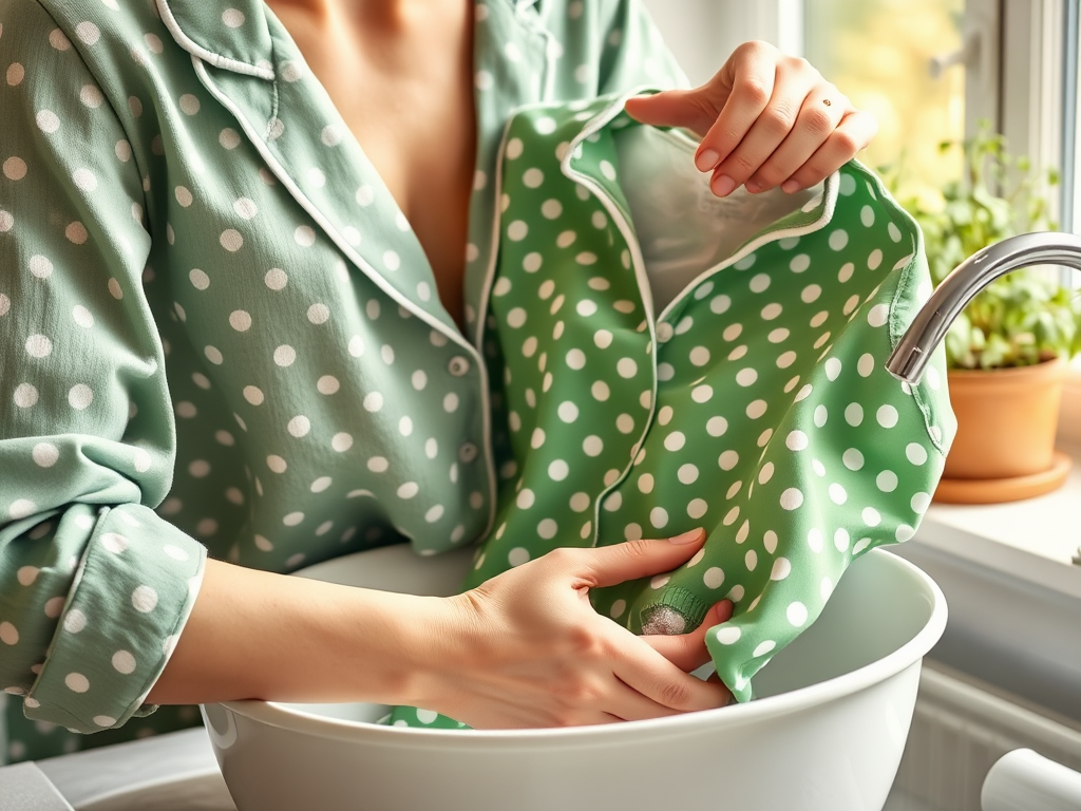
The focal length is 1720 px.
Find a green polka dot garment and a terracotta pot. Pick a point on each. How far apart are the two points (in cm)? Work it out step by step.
Green polka dot garment: pixel (705, 389), depth: about 107.7 cm
Terracotta pot: pixel (1004, 420), depth: about 138.4 cm
Difference across the image: about 27.1 cm
Depth difference = 138.4 - 107.7 = 30.7 cm
Total distance = sqrt(difference across the image^2 + depth difference^2) = sqrt(27.1^2 + 30.7^2) = 40.9 cm
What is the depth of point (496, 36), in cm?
120.4
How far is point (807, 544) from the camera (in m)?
0.961
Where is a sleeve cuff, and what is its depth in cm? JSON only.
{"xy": [119, 622], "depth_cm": 90.9}
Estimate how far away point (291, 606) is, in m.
0.946
